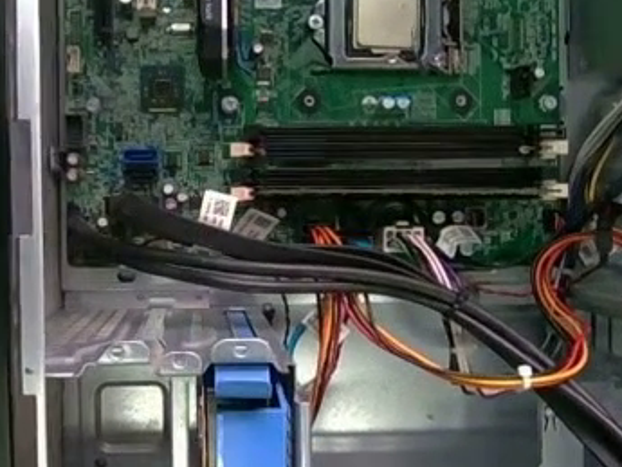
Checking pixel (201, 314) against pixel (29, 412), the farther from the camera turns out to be pixel (201, 314).
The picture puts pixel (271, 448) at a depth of twenty-one centimetres.
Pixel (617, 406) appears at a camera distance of thirty-nine centimetres.
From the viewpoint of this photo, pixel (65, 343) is twenty-four centimetres away.
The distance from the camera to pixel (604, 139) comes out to thirty-six centimetres.
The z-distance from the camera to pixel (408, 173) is thirty-five centimetres.
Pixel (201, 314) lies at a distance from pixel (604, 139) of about twenty-one centimetres.
